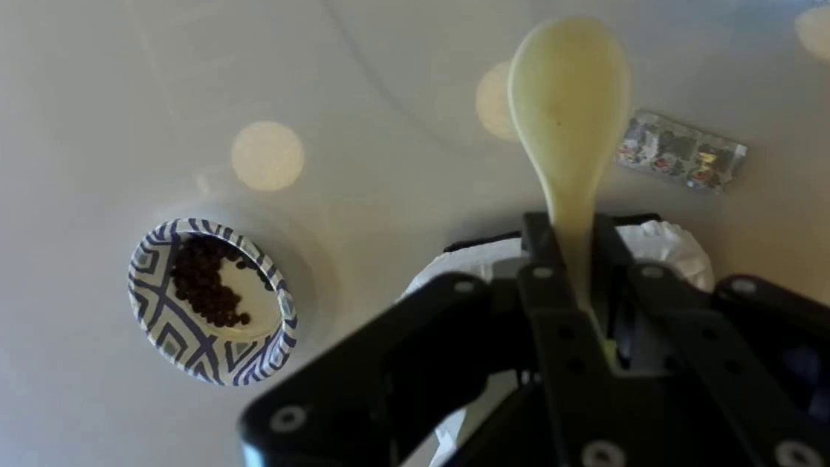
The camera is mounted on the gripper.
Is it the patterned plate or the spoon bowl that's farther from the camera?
the patterned plate

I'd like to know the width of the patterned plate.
15.0 cm

